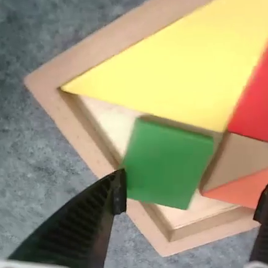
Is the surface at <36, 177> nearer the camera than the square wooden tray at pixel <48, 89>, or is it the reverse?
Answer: Should be the square wooden tray at pixel <48, 89>.
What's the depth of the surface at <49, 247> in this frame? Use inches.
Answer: 3.3 inches.
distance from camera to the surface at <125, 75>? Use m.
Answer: About 0.110 meters.
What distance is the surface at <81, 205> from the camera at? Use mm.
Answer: Approximately 102 millimeters.
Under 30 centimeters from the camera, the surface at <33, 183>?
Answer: Yes
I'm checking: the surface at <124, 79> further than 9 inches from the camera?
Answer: No
